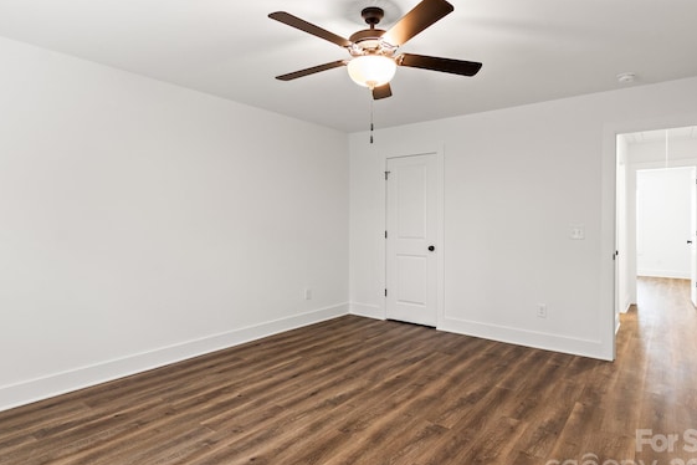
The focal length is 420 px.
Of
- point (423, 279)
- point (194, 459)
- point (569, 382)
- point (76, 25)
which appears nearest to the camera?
point (194, 459)

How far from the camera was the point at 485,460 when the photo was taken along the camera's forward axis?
7.14ft

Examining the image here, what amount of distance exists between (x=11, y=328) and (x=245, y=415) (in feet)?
5.66

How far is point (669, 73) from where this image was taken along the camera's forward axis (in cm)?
328

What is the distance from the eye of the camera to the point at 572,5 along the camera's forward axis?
7.51 feet

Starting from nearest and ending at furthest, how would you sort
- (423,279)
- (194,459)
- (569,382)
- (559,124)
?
(194,459)
(569,382)
(559,124)
(423,279)

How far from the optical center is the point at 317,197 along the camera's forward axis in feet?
17.4

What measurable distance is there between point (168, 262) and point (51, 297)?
35.4 inches

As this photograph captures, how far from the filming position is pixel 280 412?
2801 mm

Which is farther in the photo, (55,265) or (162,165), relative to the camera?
(162,165)

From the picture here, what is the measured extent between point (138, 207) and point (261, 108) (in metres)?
1.70

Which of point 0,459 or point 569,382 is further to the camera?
point 569,382

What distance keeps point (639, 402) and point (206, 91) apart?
14.4 feet

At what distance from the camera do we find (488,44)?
9.24 feet

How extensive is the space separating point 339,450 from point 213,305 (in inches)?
90.8

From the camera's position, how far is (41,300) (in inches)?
121

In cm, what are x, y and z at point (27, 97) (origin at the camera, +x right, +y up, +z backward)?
(-224, 94, -303)

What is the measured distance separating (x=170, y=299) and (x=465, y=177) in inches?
130

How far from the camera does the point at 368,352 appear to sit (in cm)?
405

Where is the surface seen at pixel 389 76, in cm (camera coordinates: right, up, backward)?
(24, 89, -237)

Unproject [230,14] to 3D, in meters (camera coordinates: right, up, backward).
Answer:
(-0.69, 1.29, -2.50)

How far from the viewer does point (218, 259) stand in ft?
13.8

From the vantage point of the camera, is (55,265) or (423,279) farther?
(423,279)
